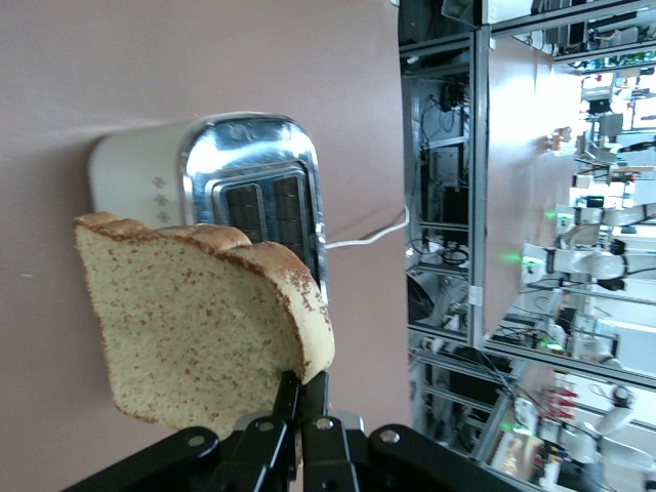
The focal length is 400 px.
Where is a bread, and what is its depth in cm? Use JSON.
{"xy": [206, 312], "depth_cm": 16.7}
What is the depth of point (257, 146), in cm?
32.4
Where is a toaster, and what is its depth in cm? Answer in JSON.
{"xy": [240, 169], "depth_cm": 31.3}
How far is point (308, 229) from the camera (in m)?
0.395
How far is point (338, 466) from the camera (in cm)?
9.1
